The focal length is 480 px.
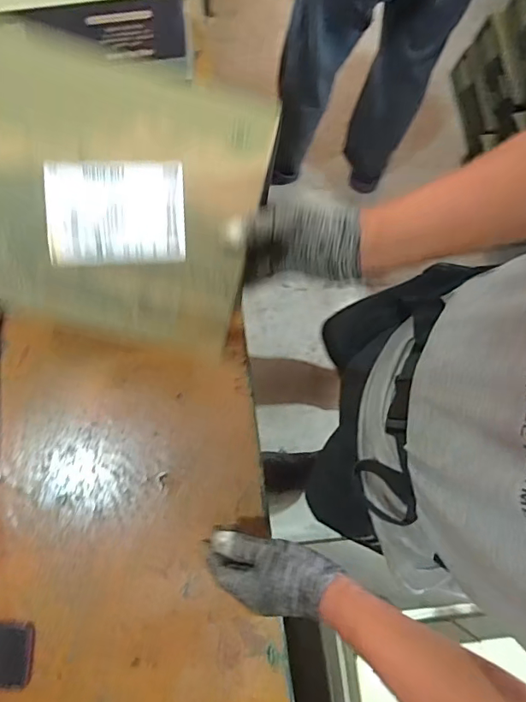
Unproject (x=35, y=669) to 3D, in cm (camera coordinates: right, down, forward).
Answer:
(-30.0, 41.4, 60.0)

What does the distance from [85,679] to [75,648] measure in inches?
1.54

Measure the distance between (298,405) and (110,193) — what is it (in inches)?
44.77

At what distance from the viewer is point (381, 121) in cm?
137.4

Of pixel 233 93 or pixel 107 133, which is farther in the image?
pixel 233 93

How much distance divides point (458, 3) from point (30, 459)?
1.23 m

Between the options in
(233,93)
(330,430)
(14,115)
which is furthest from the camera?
(233,93)

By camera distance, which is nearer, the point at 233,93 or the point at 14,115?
the point at 14,115

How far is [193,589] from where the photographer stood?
0.66 meters

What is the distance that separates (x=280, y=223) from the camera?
1.477 ft

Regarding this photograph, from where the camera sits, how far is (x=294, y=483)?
1371 mm

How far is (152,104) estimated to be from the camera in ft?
1.47

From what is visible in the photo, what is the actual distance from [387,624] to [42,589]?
45.0cm

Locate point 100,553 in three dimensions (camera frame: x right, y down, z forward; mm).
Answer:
(-230, 280, 647)

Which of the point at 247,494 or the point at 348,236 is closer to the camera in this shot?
the point at 348,236

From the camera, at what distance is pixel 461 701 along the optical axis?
0.40 m

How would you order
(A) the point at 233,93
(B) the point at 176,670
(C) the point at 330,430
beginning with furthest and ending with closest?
(A) the point at 233,93, (C) the point at 330,430, (B) the point at 176,670

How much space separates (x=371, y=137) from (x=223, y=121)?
111.1 cm

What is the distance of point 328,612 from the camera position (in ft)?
1.56

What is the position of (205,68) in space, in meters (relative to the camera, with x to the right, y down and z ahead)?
(-0.248, -1.153, 1.929)

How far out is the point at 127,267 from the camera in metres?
0.46

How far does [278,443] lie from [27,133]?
1197mm

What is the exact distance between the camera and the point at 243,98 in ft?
6.81
